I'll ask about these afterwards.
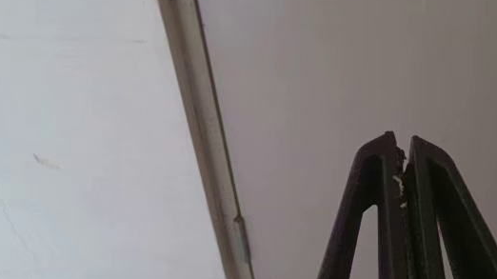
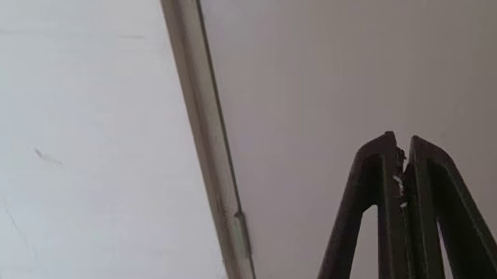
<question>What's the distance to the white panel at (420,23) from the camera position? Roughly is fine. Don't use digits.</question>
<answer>Six hundred eighty millimetres</answer>
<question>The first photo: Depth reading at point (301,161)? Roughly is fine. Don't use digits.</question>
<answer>Eight hundred thirty-nine millimetres</answer>
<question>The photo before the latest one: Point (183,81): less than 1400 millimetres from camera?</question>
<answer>Yes</answer>
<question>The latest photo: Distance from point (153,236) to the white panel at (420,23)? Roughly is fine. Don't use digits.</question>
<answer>Five hundred twenty-two millimetres</answer>
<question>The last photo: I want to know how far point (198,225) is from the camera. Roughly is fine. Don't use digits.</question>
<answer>Nine hundred thirty-one millimetres</answer>
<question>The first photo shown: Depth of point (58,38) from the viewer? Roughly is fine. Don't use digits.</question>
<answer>Seven hundred fifty-nine millimetres</answer>
